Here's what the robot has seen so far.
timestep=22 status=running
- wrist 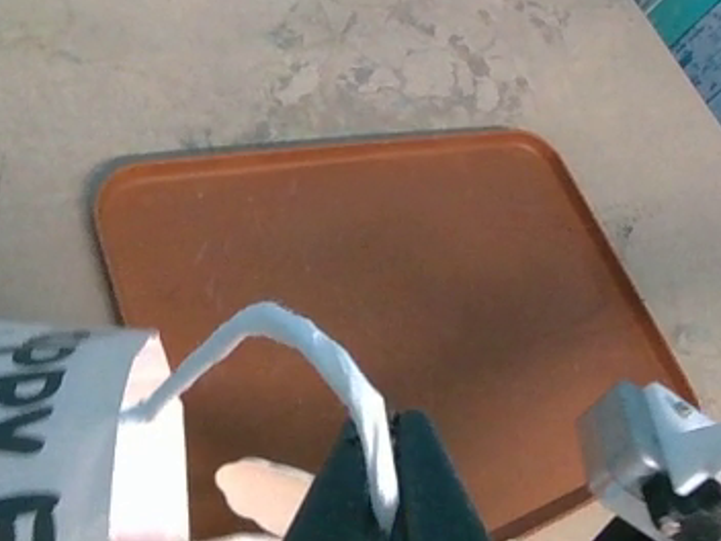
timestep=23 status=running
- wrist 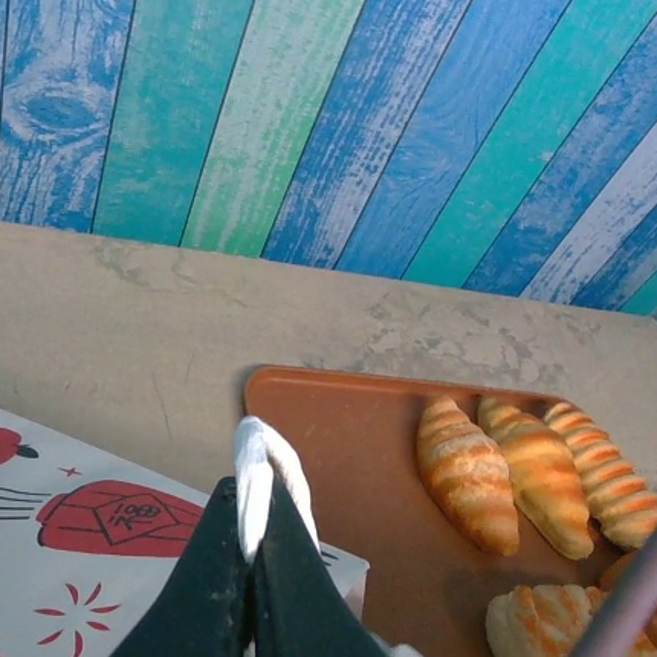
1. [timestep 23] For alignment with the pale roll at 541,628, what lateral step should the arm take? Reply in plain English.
18.9cm to the right to line up with the pale roll at 541,628.
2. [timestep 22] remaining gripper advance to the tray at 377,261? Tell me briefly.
36.8cm or so.
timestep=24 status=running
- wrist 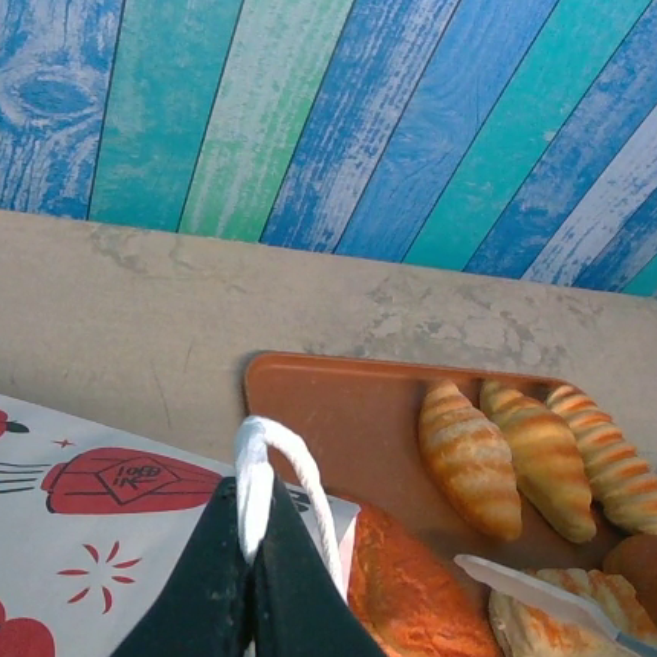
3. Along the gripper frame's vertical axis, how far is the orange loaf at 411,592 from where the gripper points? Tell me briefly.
You need 24.9cm down.
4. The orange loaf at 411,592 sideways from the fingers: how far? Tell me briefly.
9.9cm to the right, approximately.
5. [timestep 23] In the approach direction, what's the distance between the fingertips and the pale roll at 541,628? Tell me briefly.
Approximately 17.4cm.
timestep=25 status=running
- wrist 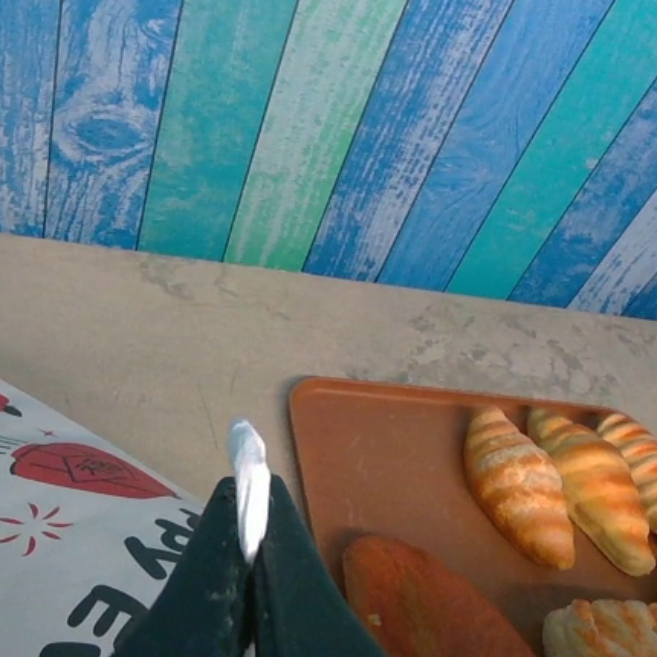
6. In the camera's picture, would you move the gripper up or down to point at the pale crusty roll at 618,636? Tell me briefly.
Direction: down.
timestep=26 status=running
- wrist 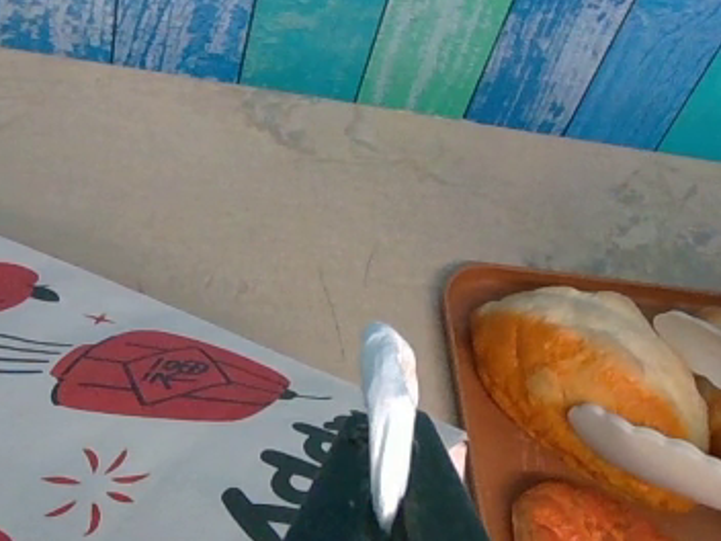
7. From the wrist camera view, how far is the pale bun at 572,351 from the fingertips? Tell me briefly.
Estimated at 34.5cm.
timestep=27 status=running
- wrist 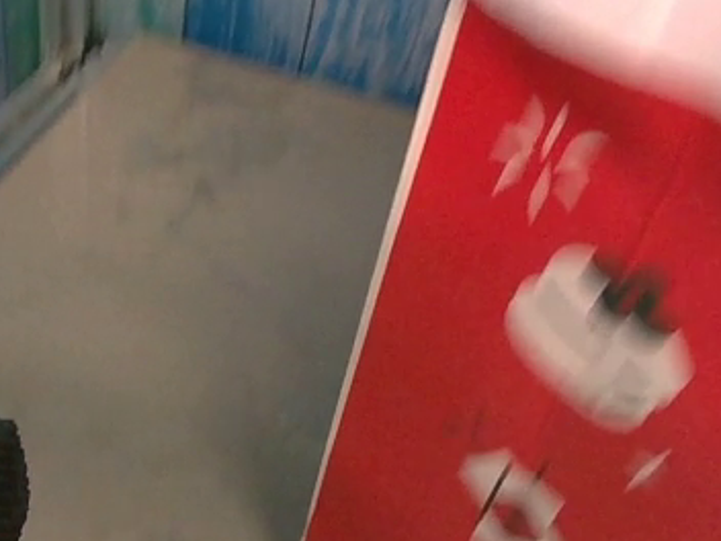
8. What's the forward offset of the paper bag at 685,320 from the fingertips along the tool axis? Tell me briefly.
Something like 6.1cm.
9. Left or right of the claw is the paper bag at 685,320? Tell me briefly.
Right for the paper bag at 685,320.
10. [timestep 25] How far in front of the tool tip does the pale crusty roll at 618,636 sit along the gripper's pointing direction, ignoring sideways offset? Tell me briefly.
Looks like 16.7cm.
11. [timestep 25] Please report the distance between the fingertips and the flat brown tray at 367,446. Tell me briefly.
Around 42.0cm to the flat brown tray at 367,446.
